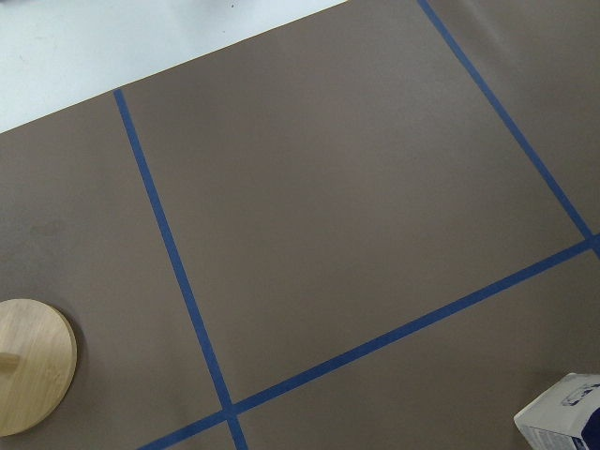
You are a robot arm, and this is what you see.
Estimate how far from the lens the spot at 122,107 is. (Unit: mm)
About 528 millimetres.

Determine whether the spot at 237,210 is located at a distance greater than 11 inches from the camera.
Yes.

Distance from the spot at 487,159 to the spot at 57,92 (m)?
About 0.576 metres.

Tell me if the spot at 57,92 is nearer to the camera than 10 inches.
No.

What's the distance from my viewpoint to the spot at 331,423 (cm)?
About 40.2 centimetres.

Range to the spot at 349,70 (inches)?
About 20.9 inches.

